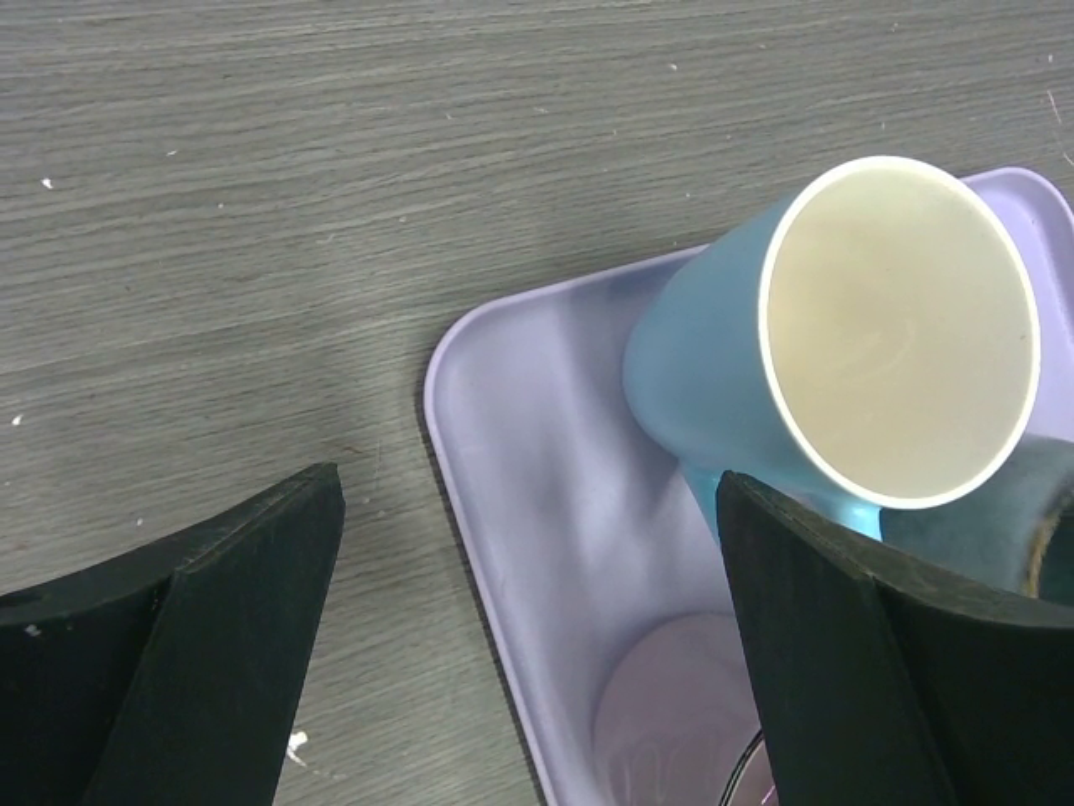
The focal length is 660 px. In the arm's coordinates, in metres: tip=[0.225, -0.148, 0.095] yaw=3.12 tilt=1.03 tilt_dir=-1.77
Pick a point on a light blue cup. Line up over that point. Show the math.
Light blue cup: at (841, 353)
Going straight down, the gripper lands at: (464, 482)
Error right in the picture ≈ 0.114 m
Error up in the picture ≈ 0.042 m
Picture right, in the arm's axes = (cos(yaw), sin(yaw)) = (cos(3.12), sin(3.12)) = (-1.000, 0.022)
Picture up, in the arm's axes = (-sin(yaw), cos(yaw)) = (-0.022, -1.000)
Move = error right × picture right + error up × picture up = 0.114 × (-1.000, 0.022) + 0.042 × (-0.022, -1.000) = (-0.115, -0.039) m
Target = tip + move = (0.225, -0.148) + (-0.115, -0.039) = (0.110, -0.187) m
Distance to move = √((-0.115)² + (-0.039)²) = 0.121 m
Lined up already (within 0.02 m)? 0.121 ≥ 0.02, so no
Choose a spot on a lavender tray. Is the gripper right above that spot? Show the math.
Lavender tray: at (591, 549)
Going straight down, the gripper lands at: (464, 482)
Error right in the picture ≈ 0.047 m
Error up in the picture ≈ -0.023 m
Picture right, in the arm's axes = (cos(yaw), sin(yaw)) = (cos(3.12), sin(3.12)) = (-1.000, 0.022)
Picture up, in the arm's axes = (-sin(yaw), cos(yaw)) = (-0.022, -1.000)
Move = error right × picture right + error up × picture up = 0.047 × (-1.000, 0.022) + (-0.023) × (-0.022, -1.000) = (-0.046, 0.024) m
Target = tip + move = (0.225, -0.148) + (-0.046, 0.024) = (0.179, -0.124) m
Distance to move = √((-0.046)² + 0.024²) = 0.052 m
Lined up (within 0.02 m)? 0.052 ≥ 0.02, so no
